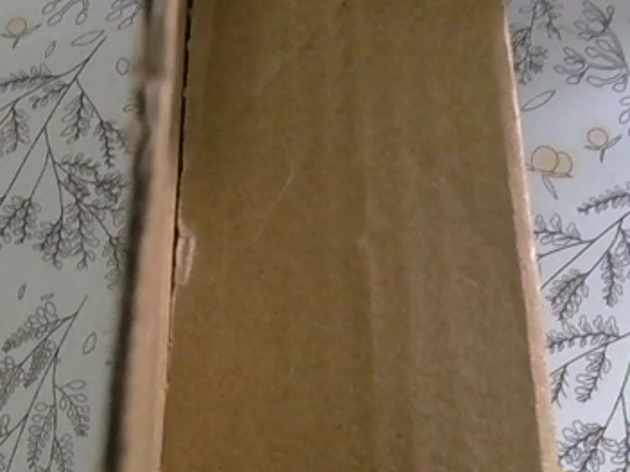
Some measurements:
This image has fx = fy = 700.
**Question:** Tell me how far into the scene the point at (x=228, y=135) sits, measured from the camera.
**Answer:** 7.4 centimetres

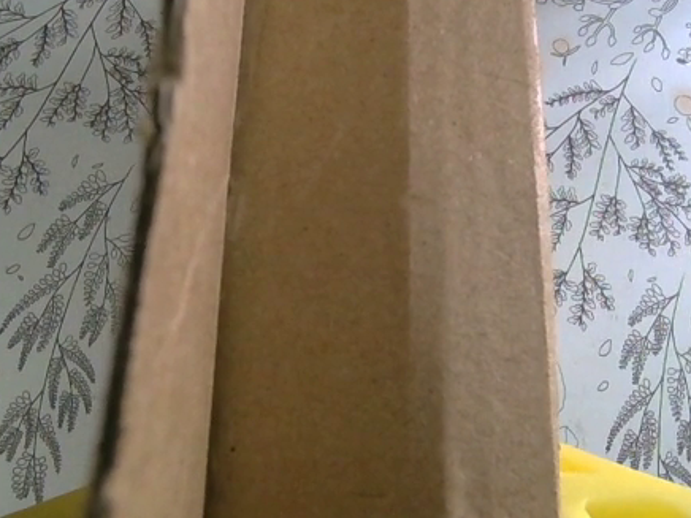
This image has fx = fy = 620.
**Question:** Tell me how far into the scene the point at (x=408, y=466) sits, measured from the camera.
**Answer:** 6.1 centimetres

